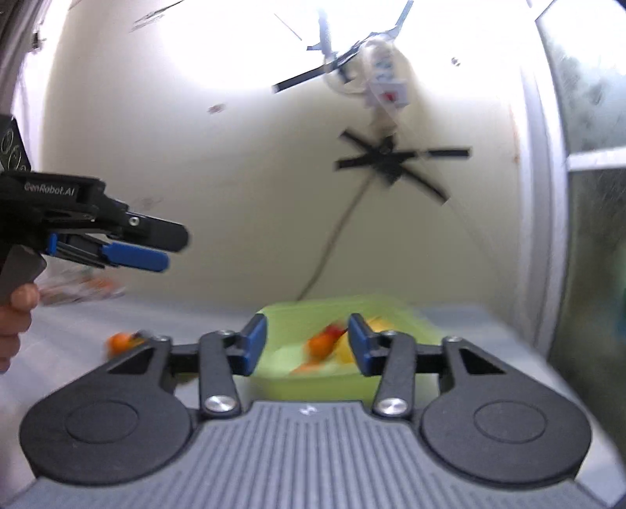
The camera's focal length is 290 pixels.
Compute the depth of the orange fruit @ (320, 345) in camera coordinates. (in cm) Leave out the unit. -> 32
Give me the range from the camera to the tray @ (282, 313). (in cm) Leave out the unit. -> 37
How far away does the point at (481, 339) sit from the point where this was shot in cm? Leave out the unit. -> 33
